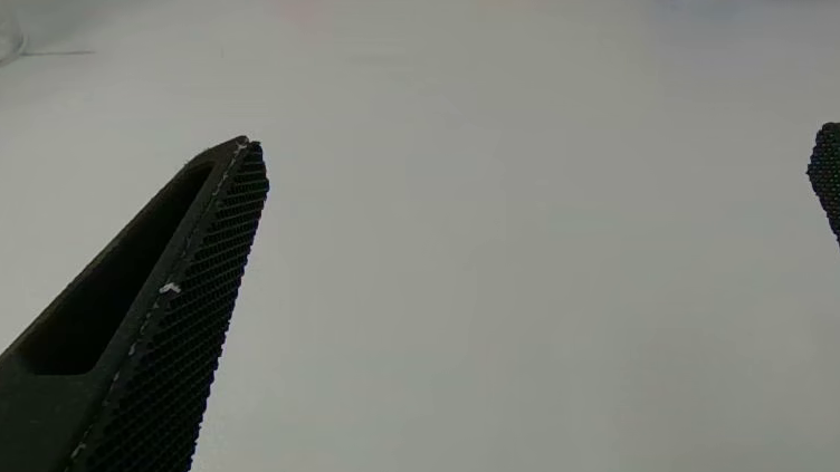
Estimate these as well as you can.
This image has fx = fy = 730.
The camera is 213 millimetres above the work surface.
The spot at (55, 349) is 151 millimetres above the work surface.
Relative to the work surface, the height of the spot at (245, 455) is 0 millimetres.
